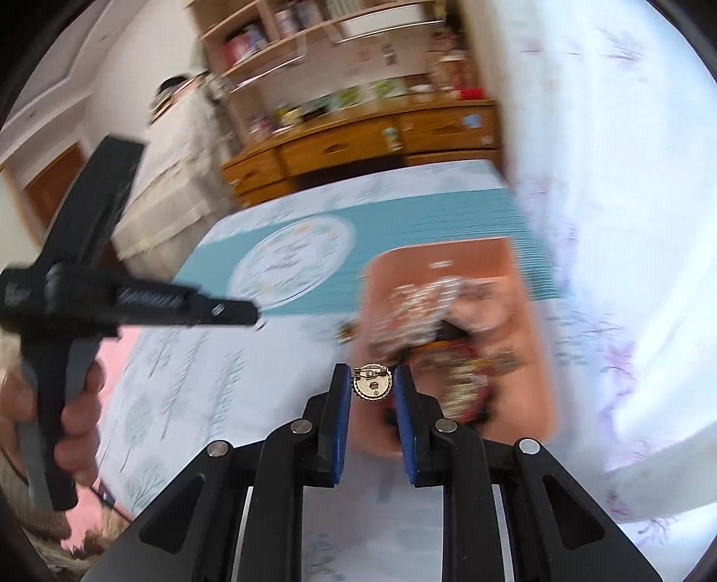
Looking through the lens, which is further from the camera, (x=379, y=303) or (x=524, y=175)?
(x=524, y=175)

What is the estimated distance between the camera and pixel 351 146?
3.115 feet

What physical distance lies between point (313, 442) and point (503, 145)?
3.260 ft

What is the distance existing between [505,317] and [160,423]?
40.2 cm

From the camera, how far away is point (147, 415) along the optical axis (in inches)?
10.19

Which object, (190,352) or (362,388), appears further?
(190,352)

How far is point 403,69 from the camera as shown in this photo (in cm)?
106.9

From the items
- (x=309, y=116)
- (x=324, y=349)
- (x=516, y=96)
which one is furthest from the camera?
(x=309, y=116)

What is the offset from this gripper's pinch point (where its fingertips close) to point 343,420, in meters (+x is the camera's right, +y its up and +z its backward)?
(-0.010, -0.003, 0.041)

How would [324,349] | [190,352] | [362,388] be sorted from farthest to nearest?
1. [190,352]
2. [324,349]
3. [362,388]

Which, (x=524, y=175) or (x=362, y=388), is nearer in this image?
(x=362, y=388)

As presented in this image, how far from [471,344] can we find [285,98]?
70.39 inches

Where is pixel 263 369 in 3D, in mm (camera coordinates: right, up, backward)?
(-108, -68, -265)

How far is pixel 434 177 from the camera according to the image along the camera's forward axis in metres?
0.454

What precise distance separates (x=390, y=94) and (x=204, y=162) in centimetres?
108.9

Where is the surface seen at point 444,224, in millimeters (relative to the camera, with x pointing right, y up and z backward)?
(100, 105, -346)

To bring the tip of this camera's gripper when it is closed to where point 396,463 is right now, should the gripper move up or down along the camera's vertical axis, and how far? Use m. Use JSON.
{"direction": "down", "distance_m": 0.074}

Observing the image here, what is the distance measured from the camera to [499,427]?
0.537 feet

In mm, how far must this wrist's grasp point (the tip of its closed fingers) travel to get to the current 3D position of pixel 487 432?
102

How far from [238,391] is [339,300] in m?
0.147

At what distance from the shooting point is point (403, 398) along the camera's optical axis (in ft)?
0.311

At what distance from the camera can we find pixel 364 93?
3.993ft

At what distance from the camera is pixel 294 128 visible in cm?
114.3

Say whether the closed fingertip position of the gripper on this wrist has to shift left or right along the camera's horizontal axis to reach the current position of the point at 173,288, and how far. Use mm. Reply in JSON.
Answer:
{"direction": "left", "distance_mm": 88}

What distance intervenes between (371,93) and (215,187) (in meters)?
1.012

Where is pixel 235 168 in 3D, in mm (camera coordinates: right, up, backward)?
(-656, 665, -1124)

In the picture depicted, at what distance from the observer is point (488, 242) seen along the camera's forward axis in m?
0.234
